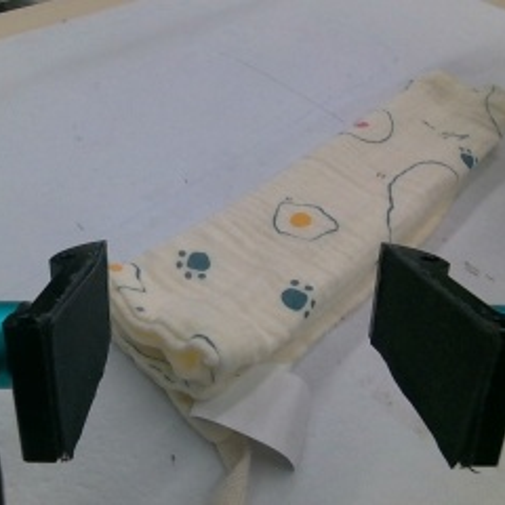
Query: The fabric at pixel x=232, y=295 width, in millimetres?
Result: 75 millimetres
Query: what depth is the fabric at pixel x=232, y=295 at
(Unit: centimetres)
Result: 17.9 centimetres
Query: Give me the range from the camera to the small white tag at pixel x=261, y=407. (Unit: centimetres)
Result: 16.2 centimetres
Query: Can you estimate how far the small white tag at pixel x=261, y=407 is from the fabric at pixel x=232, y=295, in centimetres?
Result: 4.3 centimetres
